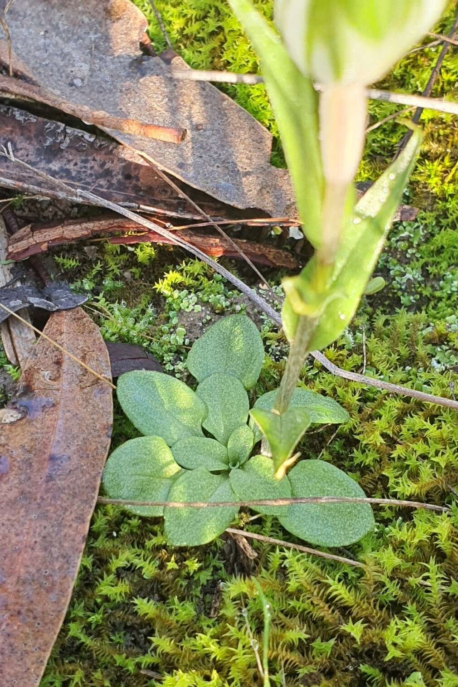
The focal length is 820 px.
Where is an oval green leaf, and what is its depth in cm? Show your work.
Location: (356, 250)
Opposite edges: (310, 348), (419, 129)
Size in pixels = √((419 − 310)² + (348 − 129)²) = 245 px
Actual size ≈ 3.4 cm
Depth = focal length × actual size ÷ size in pixels = 820 × 3.4 ÷ 245 = 11.4 cm
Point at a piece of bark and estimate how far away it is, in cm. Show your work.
Location: (69, 233)
Opposite edges: (9, 241), (259, 222)
Size in pixels = √((259 − 9)² + (241 − 222)²) = 251 px
Actual size ≈ 4.8 cm
Depth = focal length × actual size ÷ size in pixels = 820 × 4.8 ÷ 251 = 15.7 cm
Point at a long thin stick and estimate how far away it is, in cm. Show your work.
Location: (272, 501)
Opposite edges: (99, 501), (448, 509)
Size in pixels = √((448 − 99)² + (509 − 501)²) = 349 px
Actual size ≈ 5.8 cm
Depth = focal length × actual size ÷ size in pixels = 820 × 5.8 ÷ 349 = 13.6 cm
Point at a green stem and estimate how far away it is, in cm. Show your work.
Location: (294, 362)
Opposite edges: (279, 412), (309, 317)
Size in pixels = √((309 − 279)² + (412 − 317)²) = 100 px
Actual size ≈ 1.4 cm
Depth = focal length × actual size ÷ size in pixels = 820 × 1.4 ÷ 100 = 11.5 cm
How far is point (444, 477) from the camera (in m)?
0.140
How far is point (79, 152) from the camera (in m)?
0.162
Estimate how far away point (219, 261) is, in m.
0.167
